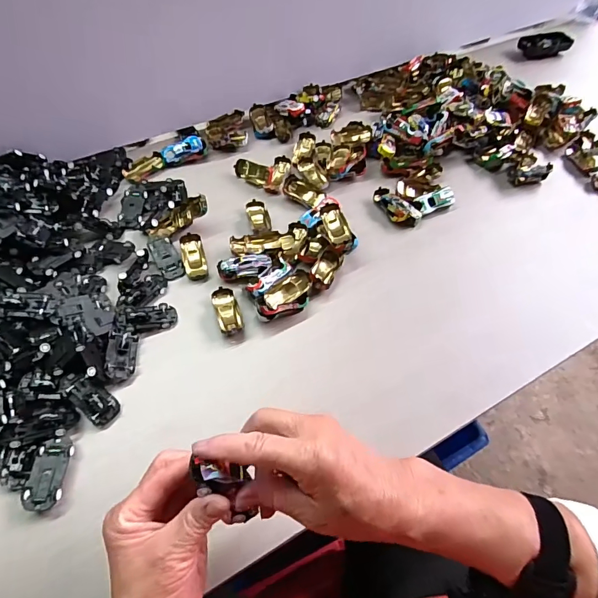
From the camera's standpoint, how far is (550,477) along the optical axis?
1091 mm

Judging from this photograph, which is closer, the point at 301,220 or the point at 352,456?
the point at 352,456

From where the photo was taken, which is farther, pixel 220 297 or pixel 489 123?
pixel 489 123

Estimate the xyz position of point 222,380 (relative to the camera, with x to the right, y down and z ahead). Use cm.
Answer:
(-8.4, 9.0, 45.6)

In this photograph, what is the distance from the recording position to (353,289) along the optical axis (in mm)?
527

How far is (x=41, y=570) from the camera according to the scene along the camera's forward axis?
1.155 feet

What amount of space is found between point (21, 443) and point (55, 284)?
18.0 centimetres

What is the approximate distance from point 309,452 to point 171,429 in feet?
0.749

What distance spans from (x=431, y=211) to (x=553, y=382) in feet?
2.962

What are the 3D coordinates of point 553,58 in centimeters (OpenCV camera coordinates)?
(51.3, -48.4, 83.4)

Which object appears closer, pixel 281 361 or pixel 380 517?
pixel 380 517

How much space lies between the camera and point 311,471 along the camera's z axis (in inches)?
9.75

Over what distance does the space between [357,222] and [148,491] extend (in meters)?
0.420

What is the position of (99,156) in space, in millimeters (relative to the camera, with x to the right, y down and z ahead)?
(-303, -216, 628)

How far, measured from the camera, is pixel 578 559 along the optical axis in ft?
0.886

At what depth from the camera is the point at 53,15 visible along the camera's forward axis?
939mm

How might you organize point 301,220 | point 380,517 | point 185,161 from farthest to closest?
point 185,161
point 301,220
point 380,517

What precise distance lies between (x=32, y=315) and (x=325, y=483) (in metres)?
0.371

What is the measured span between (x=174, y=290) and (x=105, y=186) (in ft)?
0.677

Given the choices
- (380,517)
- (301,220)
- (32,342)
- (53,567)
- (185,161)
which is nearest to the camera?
(380,517)

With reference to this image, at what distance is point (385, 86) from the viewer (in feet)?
2.414

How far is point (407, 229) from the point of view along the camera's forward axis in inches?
22.66

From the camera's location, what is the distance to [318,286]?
50.1 centimetres
